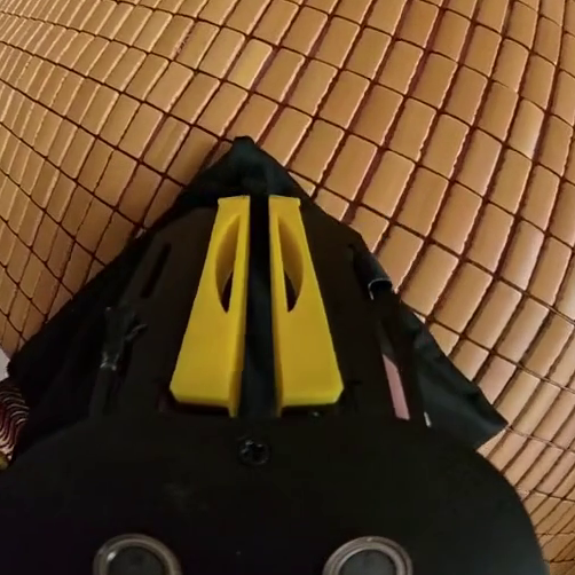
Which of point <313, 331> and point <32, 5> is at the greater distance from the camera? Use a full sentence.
Out of point <313, 331> and point <32, 5>, the one further from the camera is point <32, 5>.

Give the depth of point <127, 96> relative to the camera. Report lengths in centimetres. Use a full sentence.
Looking through the camera, point <127, 96> is about 20 cm away.

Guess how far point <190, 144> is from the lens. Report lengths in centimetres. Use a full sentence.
In camera coordinates, point <190, 144> has a depth of 19 cm.

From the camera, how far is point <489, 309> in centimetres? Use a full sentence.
From the lens, point <489, 309> is about 18 cm away.

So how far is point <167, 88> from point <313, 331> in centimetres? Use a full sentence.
Going straight from point <167, 88> to point <313, 331> covers 21 cm.

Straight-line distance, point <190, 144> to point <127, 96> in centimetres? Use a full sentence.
Measured in 3D, the distance from point <190, 144> to point <127, 96> is 7 cm.

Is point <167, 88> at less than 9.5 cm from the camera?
no

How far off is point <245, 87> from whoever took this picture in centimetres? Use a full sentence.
The photo places point <245, 87> at a depth of 19 cm.

